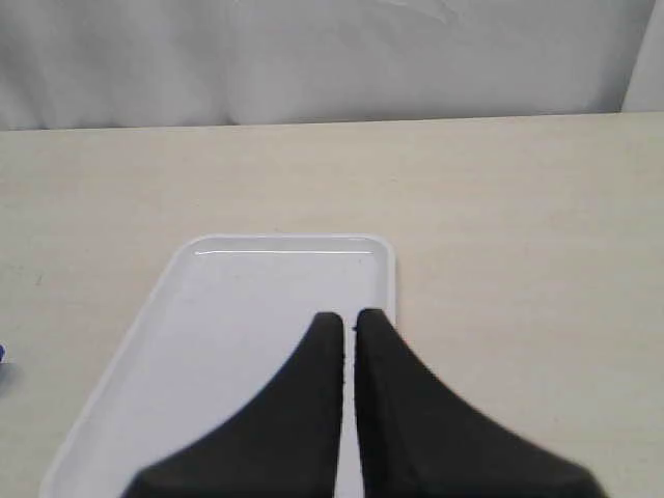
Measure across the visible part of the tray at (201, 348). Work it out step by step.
Real size ≈ 25.1 cm
Edges: (81, 413), (376, 238)
Size in the image = √((376 - 81)² + (413 - 238)²) = 343 px
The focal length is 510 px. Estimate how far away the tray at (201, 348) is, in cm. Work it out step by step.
Distance = focal length × real size / size in the image = 510 × 25.1 / 343 = 37.3 cm
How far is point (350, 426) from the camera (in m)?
0.31
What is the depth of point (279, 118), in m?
0.69
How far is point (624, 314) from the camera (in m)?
0.36
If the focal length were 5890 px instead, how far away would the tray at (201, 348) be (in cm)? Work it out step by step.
Distance = focal length × real size / size in the image = 5890 × 25.1 / 343 = 431.0 cm
